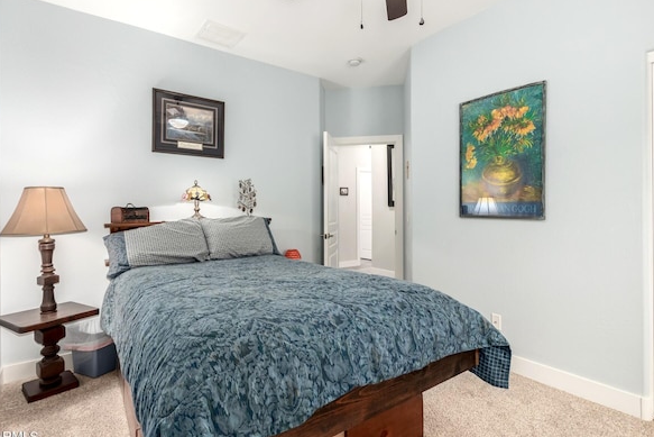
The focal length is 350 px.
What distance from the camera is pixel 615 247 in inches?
86.3

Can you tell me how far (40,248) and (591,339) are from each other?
3.64 metres

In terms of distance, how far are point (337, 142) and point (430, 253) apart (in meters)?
1.92

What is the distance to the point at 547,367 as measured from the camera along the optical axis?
2495 millimetres

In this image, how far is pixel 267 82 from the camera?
379 cm

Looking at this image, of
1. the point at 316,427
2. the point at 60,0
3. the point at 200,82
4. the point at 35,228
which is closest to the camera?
the point at 316,427

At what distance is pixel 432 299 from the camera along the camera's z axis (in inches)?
66.7

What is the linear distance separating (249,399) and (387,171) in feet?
17.9

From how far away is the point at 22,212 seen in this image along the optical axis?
2162 millimetres

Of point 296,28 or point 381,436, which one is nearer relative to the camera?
point 381,436

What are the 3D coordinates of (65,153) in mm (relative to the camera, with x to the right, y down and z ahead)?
(-1991, -496, 2633)

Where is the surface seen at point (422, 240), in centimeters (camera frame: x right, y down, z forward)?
(91, 22, 342)

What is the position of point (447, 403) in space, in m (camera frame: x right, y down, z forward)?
(0.73, 1.13, 2.18)

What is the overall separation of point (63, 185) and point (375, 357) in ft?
8.66

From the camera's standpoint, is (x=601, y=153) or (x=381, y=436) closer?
(x=381, y=436)

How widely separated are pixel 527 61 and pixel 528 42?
134 mm

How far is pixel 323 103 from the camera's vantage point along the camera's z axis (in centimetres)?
452

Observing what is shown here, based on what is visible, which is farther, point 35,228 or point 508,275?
point 508,275

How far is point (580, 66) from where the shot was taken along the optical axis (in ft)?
7.65

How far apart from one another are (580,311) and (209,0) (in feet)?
11.1

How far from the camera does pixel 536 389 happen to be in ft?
7.91

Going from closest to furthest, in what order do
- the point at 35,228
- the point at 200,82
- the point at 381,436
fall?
1. the point at 381,436
2. the point at 35,228
3. the point at 200,82

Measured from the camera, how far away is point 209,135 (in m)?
3.35
